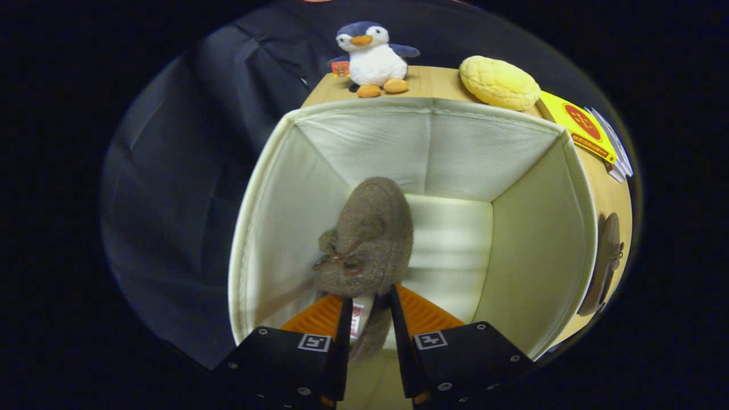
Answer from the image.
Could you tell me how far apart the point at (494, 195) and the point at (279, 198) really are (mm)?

217 millimetres

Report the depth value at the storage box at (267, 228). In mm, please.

109 millimetres

